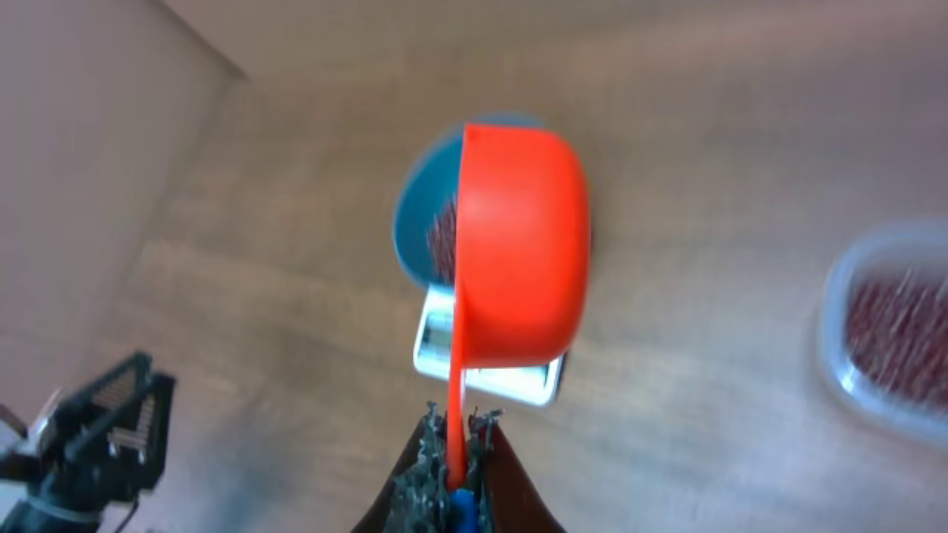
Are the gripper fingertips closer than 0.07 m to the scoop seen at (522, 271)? yes
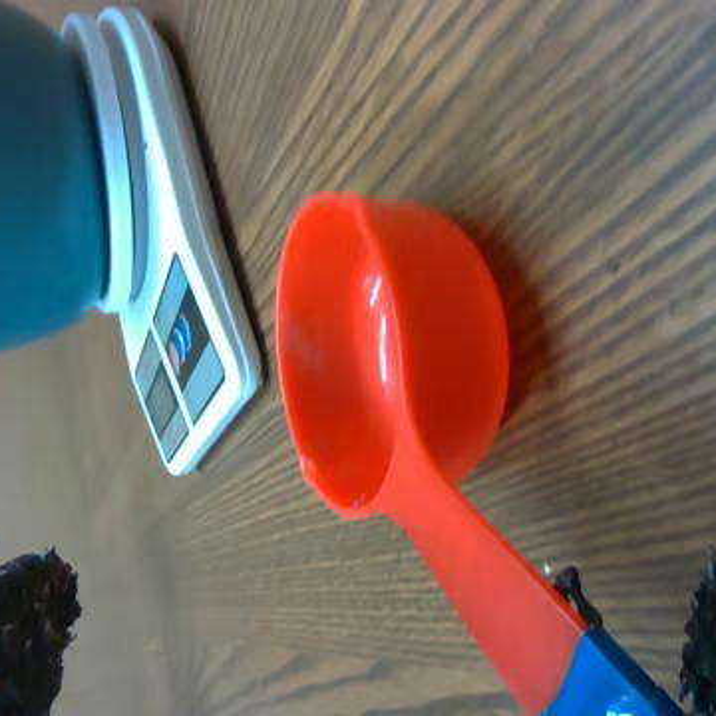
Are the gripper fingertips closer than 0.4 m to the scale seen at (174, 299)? yes
